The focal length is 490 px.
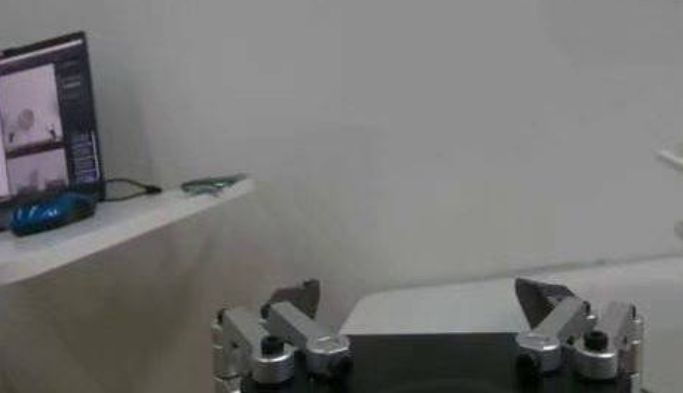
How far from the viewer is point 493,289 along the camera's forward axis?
2.083 ft

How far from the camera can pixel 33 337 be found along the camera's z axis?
3.308ft

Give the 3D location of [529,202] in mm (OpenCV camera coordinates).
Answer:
(262, 9, 657)

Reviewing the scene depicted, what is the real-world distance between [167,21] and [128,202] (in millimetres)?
313

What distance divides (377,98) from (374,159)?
89mm

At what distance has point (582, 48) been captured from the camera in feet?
1.96

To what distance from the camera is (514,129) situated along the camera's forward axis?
2.115 feet

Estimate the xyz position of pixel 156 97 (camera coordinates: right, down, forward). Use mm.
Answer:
(-297, -162, 819)

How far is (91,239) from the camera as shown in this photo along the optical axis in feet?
1.40

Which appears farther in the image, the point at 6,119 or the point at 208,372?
the point at 208,372

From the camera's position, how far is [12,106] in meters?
0.80

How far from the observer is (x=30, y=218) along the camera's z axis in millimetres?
498

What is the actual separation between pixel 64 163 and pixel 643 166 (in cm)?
82.8

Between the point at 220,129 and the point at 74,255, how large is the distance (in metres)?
0.41

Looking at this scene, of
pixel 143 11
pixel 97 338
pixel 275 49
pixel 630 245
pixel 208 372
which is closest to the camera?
pixel 630 245

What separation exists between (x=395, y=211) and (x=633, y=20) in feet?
1.34

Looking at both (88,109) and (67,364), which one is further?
(67,364)

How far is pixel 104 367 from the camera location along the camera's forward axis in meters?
0.96

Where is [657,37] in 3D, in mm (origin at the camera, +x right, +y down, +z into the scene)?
(398, -200, 565)

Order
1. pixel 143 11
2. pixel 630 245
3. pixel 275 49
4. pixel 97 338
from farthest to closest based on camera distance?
pixel 97 338 > pixel 143 11 > pixel 275 49 > pixel 630 245

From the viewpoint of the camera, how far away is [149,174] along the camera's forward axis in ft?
2.79

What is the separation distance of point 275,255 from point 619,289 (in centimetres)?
50.2

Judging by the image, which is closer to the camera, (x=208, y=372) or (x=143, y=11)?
(x=143, y=11)
